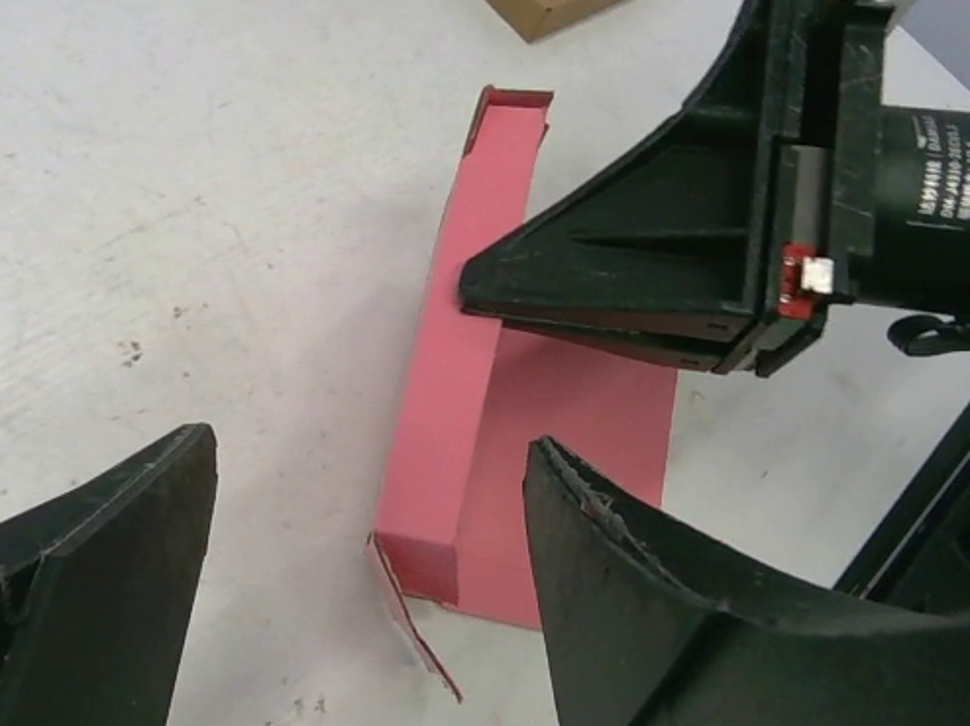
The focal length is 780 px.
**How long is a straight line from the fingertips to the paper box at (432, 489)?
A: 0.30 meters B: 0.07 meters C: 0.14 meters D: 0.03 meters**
B

